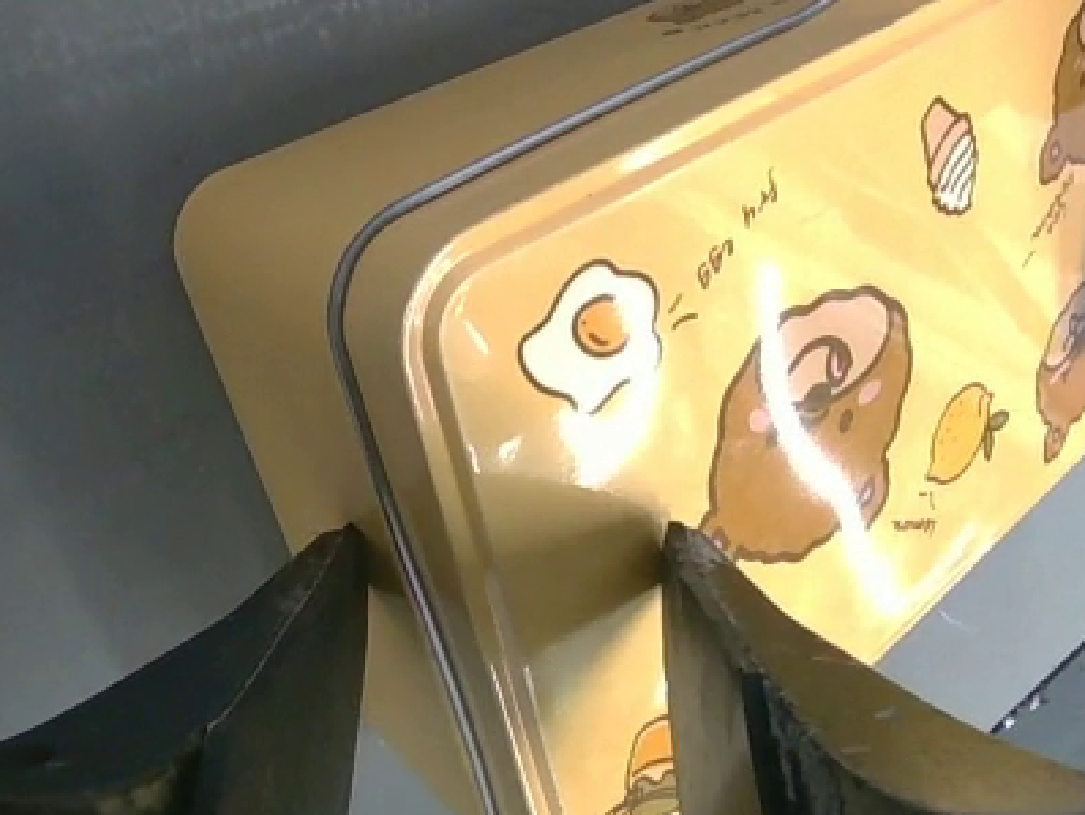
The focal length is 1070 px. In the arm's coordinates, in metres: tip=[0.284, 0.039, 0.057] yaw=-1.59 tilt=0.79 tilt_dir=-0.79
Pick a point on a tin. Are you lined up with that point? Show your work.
Tin: pixel (791, 284)
Where the gripper would land if it went straight down: (514, 558)
Gap right in the image: about 0.039 m
Gap up in the image: about 0.037 m
Image right, in the arm's axes = (cos(yaw), sin(yaw)) = (cos(-1.59), sin(-1.59)) = (-0.019, -1.000)
Image up, in the arm's axes = (-sin(yaw), cos(yaw)) = (1.000, -0.019)
Move = gap right * image right + gap up * image up = 0.039 * (-0.019, -1.000) + 0.037 * (1.000, -0.019) = (0.036, -0.040) m
New position = tip + move = (0.284, 0.039) + (0.036, -0.040) = (0.320, -0.001) m
Distance to move = sqrt(0.036^2 + (-0.040)^2) = 0.054 m
Lined up (within 0.02 m)? 0.054 >= 0.02, so no
